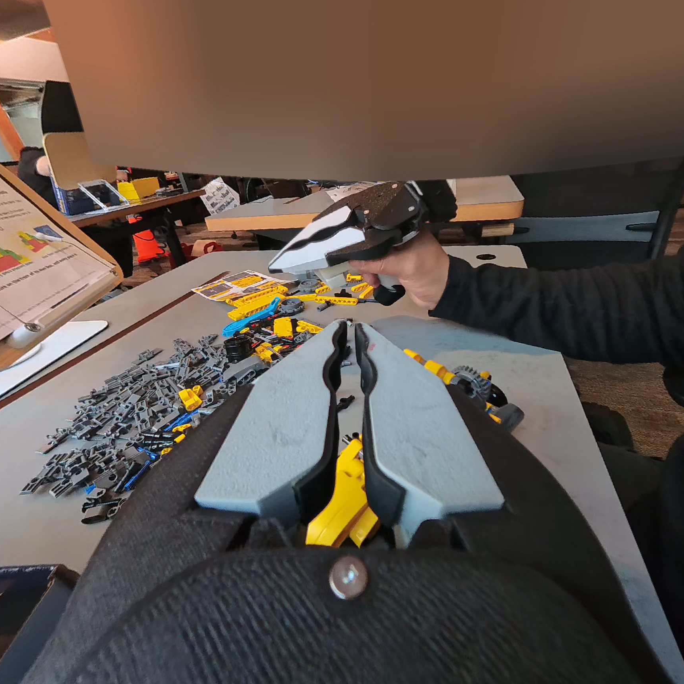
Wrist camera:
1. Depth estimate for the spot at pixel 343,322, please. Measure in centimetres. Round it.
13 cm.
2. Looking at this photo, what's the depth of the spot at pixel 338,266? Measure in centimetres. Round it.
33 cm.
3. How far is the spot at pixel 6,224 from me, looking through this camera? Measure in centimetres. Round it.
43 cm.
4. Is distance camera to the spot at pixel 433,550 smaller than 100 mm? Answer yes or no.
Yes.
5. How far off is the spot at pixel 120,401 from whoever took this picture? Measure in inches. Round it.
13 in.
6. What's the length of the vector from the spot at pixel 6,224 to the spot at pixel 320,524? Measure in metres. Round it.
0.55 m.
